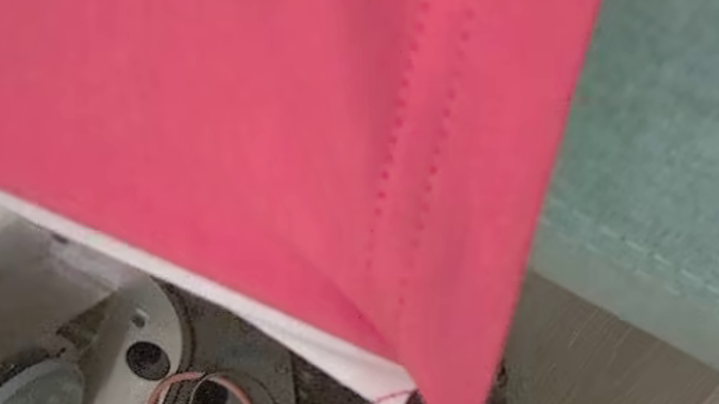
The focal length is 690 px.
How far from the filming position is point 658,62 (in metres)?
0.127

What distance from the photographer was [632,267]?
14.0 cm

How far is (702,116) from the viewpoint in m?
0.127

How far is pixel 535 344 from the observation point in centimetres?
48.9

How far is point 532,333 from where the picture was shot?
0.488 metres
